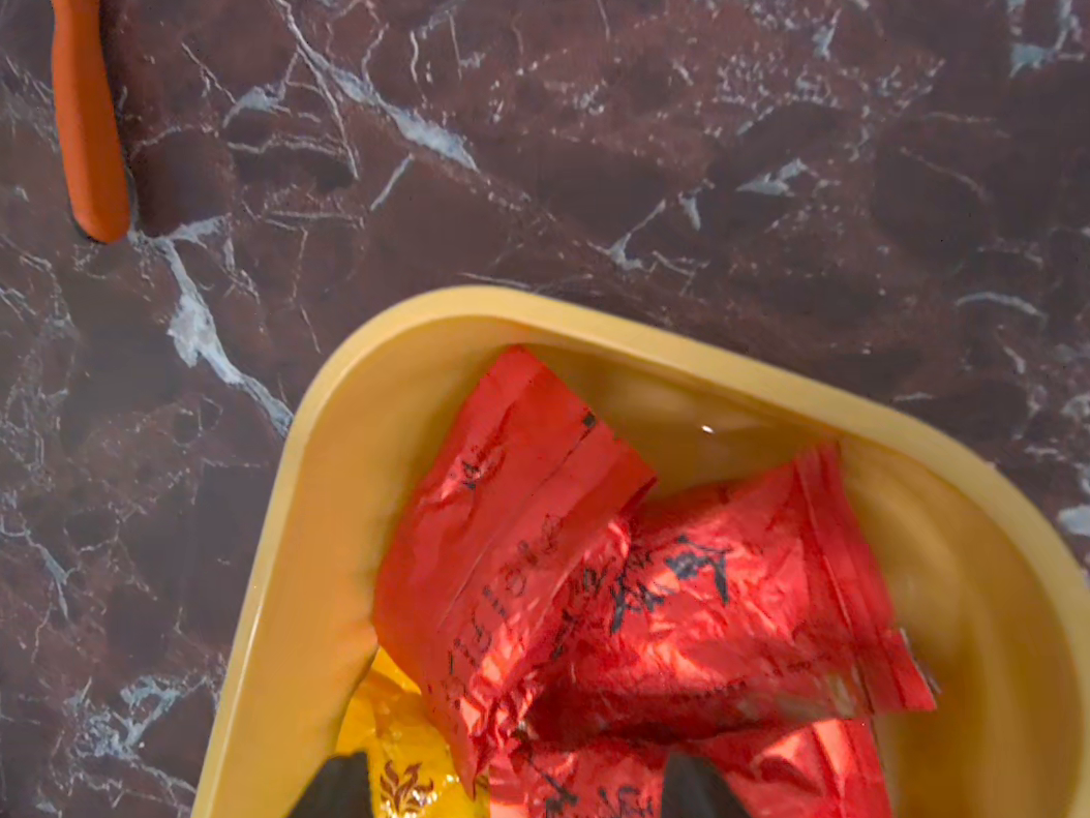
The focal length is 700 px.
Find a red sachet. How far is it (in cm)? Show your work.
Position in the image: (525, 487)
Edge pixels: (422, 690), (581, 400)
Apparent size = √((581 - 422)² + (690 - 400)²) = 331 px
Actual size ≈ 8.0 cm
Distance from the camera = focal length · actual size / apparent size = 700 · 8.0 / 331 = 16.9 cm
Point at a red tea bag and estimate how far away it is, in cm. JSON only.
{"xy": [801, 776], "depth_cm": 13.2}
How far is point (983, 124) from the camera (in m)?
0.169
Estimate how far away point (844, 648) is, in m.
0.153
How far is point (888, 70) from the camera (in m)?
0.176
